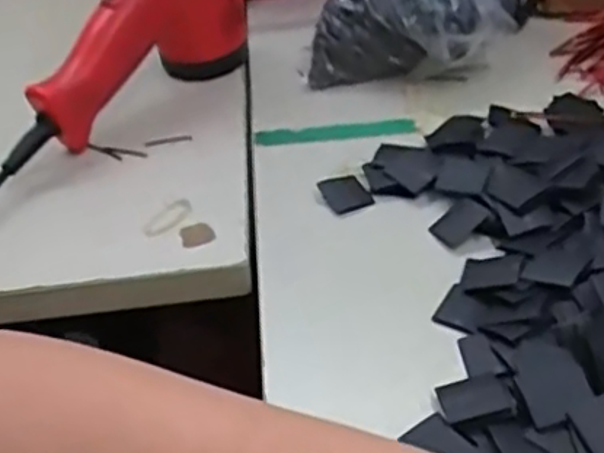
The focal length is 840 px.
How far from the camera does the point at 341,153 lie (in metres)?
0.566

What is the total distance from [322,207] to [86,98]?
0.190 m

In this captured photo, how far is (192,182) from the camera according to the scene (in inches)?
21.87

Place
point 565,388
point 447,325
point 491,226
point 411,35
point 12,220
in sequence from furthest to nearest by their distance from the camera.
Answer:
point 411,35 > point 12,220 > point 491,226 > point 447,325 > point 565,388

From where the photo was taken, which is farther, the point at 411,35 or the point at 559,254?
the point at 411,35

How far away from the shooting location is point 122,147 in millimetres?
601

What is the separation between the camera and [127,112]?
628 millimetres

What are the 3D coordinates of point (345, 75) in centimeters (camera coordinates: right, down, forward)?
(3.3, -11.4, 63.7)

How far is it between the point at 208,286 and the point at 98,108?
0.183m

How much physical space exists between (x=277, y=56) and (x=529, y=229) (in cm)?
30.8

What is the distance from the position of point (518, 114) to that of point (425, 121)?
2.54 inches

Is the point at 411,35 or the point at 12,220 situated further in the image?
the point at 411,35

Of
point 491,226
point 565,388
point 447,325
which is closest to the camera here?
point 565,388

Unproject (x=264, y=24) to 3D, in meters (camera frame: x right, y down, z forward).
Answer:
(-0.032, -0.175, 0.738)

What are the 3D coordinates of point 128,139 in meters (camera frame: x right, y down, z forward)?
(-0.125, -0.063, 0.610)

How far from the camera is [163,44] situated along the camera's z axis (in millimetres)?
625

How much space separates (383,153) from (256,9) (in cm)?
25.4

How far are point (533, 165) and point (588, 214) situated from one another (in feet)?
0.188

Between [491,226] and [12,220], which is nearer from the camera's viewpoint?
[491,226]

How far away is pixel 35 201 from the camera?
0.566 meters

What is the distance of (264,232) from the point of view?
0.522 m

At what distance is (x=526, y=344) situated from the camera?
41.1cm

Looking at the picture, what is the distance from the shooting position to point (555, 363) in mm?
396
